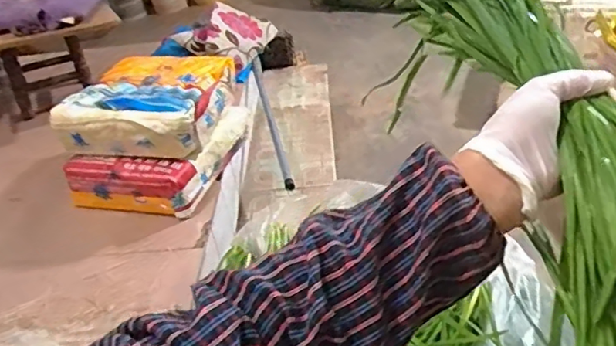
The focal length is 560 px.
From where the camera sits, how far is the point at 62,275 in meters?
1.008

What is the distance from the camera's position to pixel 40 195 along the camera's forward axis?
125.6 cm

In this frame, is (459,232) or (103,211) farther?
(103,211)

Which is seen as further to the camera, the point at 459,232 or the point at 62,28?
the point at 62,28

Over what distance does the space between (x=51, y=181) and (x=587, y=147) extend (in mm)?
1204

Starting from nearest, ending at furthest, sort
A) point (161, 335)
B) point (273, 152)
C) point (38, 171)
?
point (161, 335), point (38, 171), point (273, 152)

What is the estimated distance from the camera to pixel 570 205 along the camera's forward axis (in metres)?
0.359

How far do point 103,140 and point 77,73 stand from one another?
67.7cm

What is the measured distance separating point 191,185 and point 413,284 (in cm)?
82.9

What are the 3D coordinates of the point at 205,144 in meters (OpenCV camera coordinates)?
(-0.212, -0.058, 1.162)

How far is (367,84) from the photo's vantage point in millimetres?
2459

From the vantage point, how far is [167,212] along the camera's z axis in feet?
3.695

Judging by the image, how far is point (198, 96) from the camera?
44.71 inches

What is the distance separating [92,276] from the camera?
1.012m

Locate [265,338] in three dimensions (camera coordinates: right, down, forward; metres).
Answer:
(-0.026, 0.102, 0.345)

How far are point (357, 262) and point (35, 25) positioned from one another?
1.356m

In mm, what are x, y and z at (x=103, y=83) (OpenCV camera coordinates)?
(-438, -190, 1198)

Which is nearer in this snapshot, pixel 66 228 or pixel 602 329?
pixel 602 329

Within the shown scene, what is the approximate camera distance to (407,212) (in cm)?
36.1

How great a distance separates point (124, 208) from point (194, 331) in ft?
2.933

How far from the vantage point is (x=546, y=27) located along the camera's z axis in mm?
424

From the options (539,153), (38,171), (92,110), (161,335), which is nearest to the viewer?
(161,335)

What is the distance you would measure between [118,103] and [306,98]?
3.062 ft
